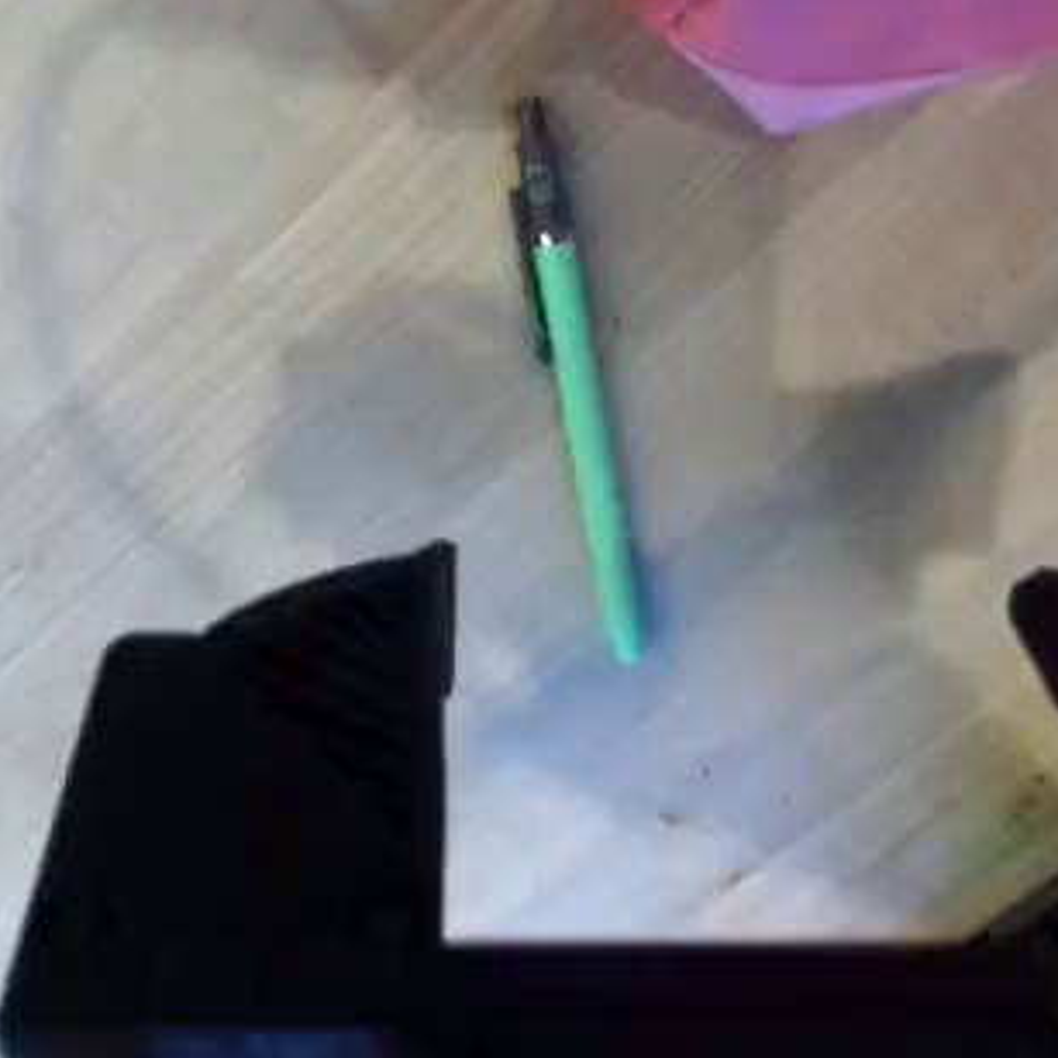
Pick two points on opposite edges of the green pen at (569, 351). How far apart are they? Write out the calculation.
Real size ≈ 14.5 cm
Edges: (522, 103), (629, 664)
Apparent size = √((629 − 522)² + (664 − 103)²) = 571 px
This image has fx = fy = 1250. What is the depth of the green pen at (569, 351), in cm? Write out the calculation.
Depth = focal length × real size ÷ apparent size = 1250 × 14.5 ÷ 571 = 31.7 cm
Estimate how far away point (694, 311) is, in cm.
31.5
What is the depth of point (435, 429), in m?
0.32
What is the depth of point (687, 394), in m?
0.32
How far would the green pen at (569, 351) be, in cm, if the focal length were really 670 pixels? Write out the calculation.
Depth = focal length × real size ÷ apparent size = 670 × 14.5 ÷ 571 = 17.0 cm
